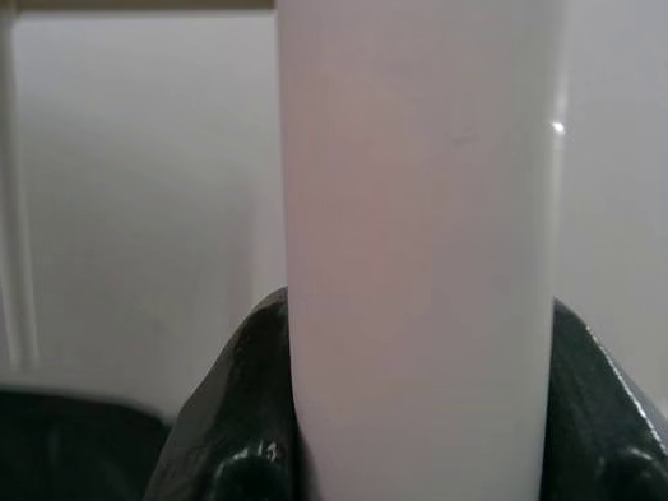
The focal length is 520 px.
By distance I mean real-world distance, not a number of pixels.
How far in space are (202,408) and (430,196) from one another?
3.7 cm

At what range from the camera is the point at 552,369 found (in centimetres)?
6.4

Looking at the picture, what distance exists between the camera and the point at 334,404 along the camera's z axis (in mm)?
58

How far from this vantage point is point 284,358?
2.62 inches

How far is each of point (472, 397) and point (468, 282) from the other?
13 mm

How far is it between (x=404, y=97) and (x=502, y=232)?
18 millimetres

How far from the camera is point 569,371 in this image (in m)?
0.062

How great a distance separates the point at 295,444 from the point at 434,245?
0.094ft

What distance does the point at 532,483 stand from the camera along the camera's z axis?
0.060 metres

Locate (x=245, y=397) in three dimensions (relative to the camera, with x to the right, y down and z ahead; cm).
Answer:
(-1.0, 1.7, 6.2)

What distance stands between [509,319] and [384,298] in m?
0.014

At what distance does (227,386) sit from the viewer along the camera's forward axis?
0.209 ft

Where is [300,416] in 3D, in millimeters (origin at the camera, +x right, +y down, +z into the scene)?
(-4, 20, 62)

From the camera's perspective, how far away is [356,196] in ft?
0.183

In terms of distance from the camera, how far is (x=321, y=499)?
61 millimetres

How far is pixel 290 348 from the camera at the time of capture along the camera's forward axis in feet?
0.219

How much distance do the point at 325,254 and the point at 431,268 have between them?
0.46 inches

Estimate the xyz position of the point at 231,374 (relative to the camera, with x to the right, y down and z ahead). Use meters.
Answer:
(-0.013, 0.016, 0.066)
